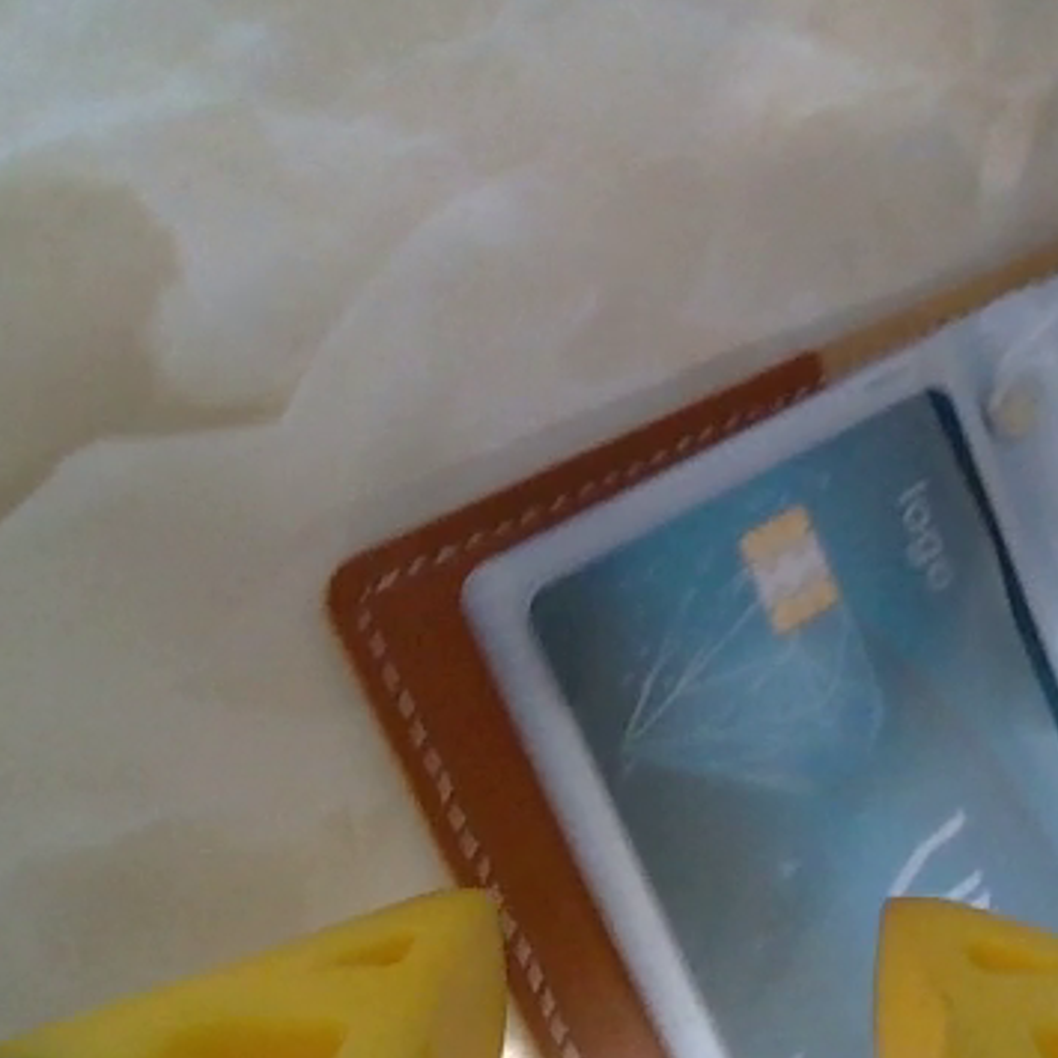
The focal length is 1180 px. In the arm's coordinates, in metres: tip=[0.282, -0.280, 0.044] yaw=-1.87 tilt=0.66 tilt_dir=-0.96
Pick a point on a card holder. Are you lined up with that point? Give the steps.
Card holder: pixel (436, 755)
Where the gripper would land if it went straight down: (602, 896)
Offset right in the image ≈ -0.015 m
Offset up in the image ≈ 0.013 m
Image right, in the arm's axes = (cos(yaw), sin(yaw)) = (cos(-1.87), sin(-1.87)) = (-0.295, -0.956)
Image up, in the arm's axes = (-sin(yaw), cos(yaw)) = (0.956, -0.295)
Move = offset right × image right + offset up × image up = -0.015 × (-0.295, -0.956) + 0.013 × (0.956, -0.295) = (0.017, 0.011) m
Target = tip + move = (0.282, -0.280) + (0.017, 0.011) = (0.299, -0.269) m
Distance to move = √(0.017² + 0.011²) = 0.02025 m
Lined up (within 0.02 m)? 0.02025 ≥ 0.02, so no
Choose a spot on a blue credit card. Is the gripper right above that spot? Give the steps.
Blue credit card: pixel (850, 755)
Where the gripper would land if it went straight down: (602, 896)
Offset right in the image ≈ 0.027 m
Offset up in the image ≈ 0.011 m
Image right, in the arm's axes = (cos(yaw), sin(yaw)) = (cos(-1.87), sin(-1.87)) = (-0.295, -0.956)
Image up, in the arm's axes = (-sin(yaw), cos(yaw)) = (0.956, -0.295)
Move = offset right × image right + offset up × image up = 0.027 × (-0.295, -0.956) + 0.011 × (0.956, -0.295) = (0.003, -0.029) m
Target = tip + move = (0.282, -0.280) + (0.003, -0.029) = (0.285, -0.309) m
Distance to move = √(0.003² + (-0.029)²) = 0.029 m
Lined up (within 0.02 m)? 0.029 ≥ 0.02, so no
